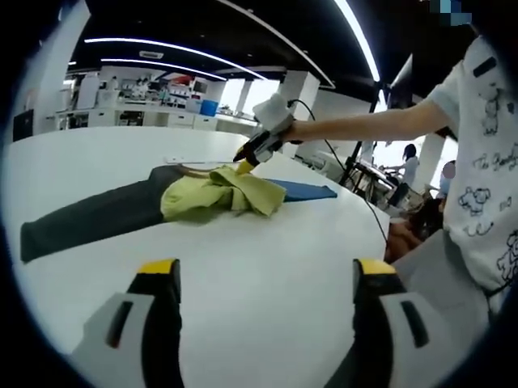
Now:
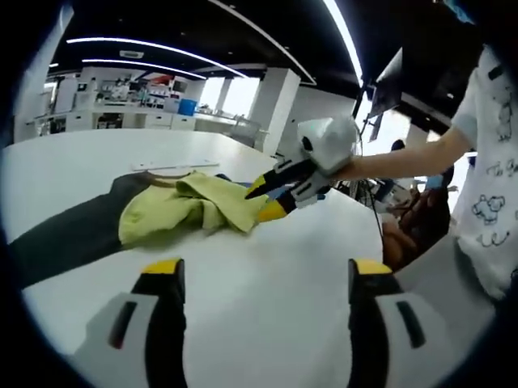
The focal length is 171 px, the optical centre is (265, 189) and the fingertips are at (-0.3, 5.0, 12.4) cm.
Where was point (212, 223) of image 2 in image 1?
[239, 207]
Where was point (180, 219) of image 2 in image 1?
[214, 201]
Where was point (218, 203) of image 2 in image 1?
[244, 191]
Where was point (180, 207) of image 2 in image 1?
[214, 192]
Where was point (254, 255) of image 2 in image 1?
[273, 233]
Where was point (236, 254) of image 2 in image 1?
[258, 234]
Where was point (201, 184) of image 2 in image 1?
[230, 176]
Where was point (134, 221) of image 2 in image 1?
[174, 201]
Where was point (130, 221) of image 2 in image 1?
[170, 201]
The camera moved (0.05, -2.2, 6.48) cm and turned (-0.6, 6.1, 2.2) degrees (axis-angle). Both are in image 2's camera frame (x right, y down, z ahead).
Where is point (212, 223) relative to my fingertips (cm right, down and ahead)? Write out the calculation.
Match in image 1: (239, 207)
Lens distortion: too large to triangulate
Depth ≈ 26.1 cm
Right of the camera ≈ -8.5 cm
Down from the camera ≈ 5.4 cm
Offset = (right, down, depth) − fingertips = (-8.5, 5.4, 26.1) − (-0.3, 5.0, 12.4) = (-8.2, 0.4, 13.7) cm
Between the fingers? no
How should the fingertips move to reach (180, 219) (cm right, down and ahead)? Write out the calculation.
Match in image 1: (214, 201)
Lens distortion: too large to triangulate
Depth ≈ 22.3 cm
Right of the camera ≈ -12.2 cm
Down from the camera ≈ 4.3 cm
Offset = (right, down, depth) − fingertips = (-12.2, 4.3, 22.3) − (-0.3, 5.0, 12.4) = (-11.9, -0.7, 9.9) cm
Between the fingers? no
